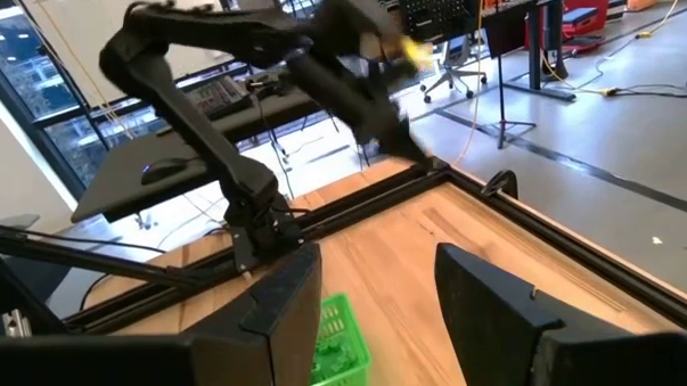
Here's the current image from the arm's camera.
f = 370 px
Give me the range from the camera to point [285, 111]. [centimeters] 98.9
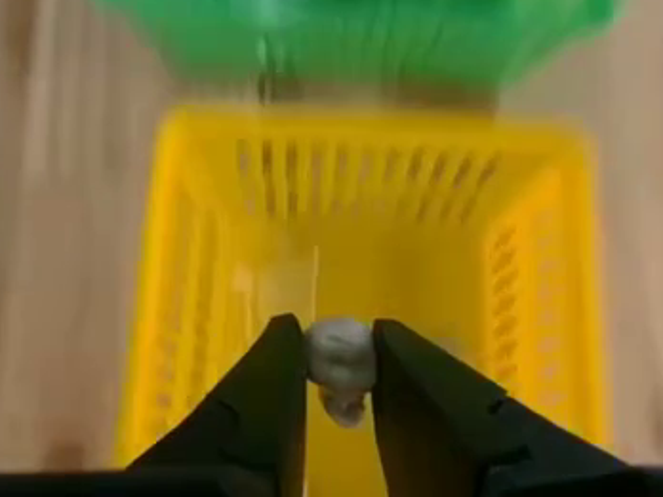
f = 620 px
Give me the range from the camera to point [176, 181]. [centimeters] 16.3
